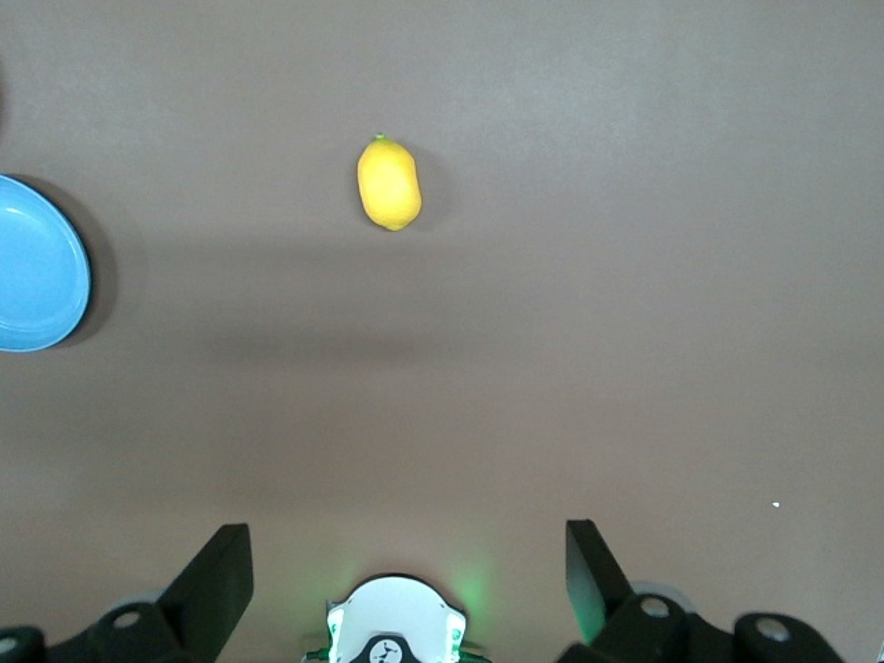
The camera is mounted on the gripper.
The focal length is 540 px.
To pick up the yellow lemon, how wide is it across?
5.4 cm, roughly.

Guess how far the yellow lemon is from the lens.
Looks like 49.3 cm.

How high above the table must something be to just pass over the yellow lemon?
Its top is 6.2 cm up.

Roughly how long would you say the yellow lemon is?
around 9.2 cm

